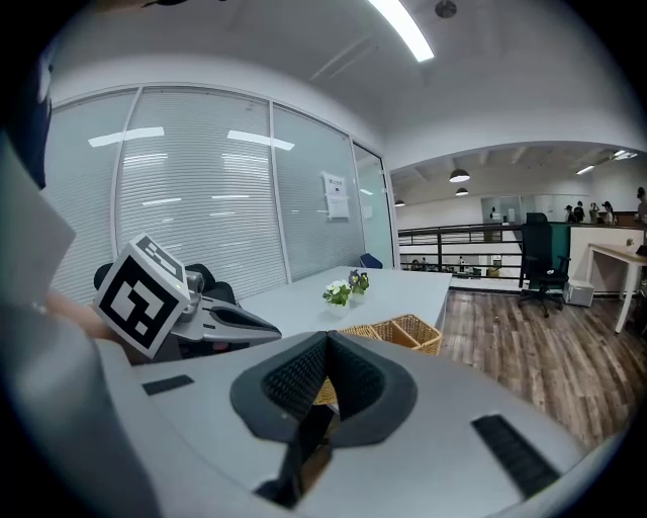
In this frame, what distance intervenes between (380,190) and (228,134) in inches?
86.40

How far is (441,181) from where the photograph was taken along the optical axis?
3.41m

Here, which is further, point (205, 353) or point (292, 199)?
point (292, 199)

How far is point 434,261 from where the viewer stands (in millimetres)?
2595

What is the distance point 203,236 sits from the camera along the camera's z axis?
78.6cm

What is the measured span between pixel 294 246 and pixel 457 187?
468.5 centimetres

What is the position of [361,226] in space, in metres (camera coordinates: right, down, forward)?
(0.417, -0.383, 1.847)

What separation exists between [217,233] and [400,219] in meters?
4.97

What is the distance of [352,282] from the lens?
656 millimetres

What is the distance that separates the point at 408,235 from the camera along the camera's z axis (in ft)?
8.71

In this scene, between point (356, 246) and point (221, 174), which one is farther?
point (356, 246)

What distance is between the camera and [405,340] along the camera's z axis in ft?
1.01

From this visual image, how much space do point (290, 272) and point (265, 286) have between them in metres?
0.23

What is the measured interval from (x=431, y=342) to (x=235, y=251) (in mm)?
1078

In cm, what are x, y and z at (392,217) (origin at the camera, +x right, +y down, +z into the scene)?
(111.8, -68.8, 246.9)

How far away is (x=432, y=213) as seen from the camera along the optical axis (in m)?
4.01

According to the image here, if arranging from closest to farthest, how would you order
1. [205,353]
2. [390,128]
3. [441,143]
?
1. [205,353]
2. [441,143]
3. [390,128]

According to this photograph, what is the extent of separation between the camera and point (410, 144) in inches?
81.40

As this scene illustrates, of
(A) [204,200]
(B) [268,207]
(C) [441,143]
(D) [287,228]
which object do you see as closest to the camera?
(A) [204,200]

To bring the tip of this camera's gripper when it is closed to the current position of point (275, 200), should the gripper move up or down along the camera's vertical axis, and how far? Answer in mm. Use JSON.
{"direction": "up", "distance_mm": 485}

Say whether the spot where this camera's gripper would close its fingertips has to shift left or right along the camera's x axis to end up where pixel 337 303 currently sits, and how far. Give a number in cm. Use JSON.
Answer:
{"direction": "right", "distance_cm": 4.3}

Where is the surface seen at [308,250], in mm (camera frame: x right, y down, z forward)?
(-164, -58, 1320)

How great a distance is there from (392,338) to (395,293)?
1.292 feet

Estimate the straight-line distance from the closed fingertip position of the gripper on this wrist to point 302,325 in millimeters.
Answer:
514

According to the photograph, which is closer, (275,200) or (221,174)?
(221,174)

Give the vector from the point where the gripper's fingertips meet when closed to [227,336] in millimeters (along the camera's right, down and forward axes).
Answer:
(-87, 22, 13)

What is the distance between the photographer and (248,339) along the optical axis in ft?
0.44
